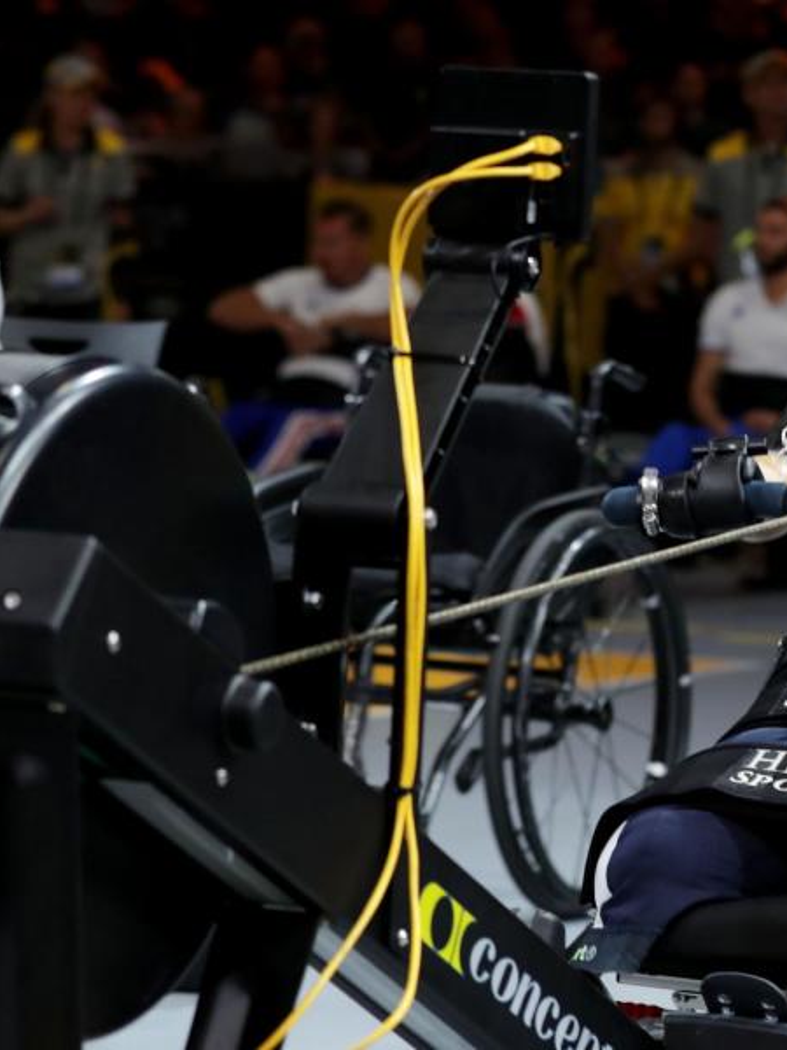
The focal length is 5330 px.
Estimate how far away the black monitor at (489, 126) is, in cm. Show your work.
Opposite edges: (506, 68), (506, 243)
True size ≈ 16.9 cm
Size in the image = 243 - 68 = 175 px
Distance = focal length * true size / size in the image = 5330 * 16.9 / 175 = 514.7 cm
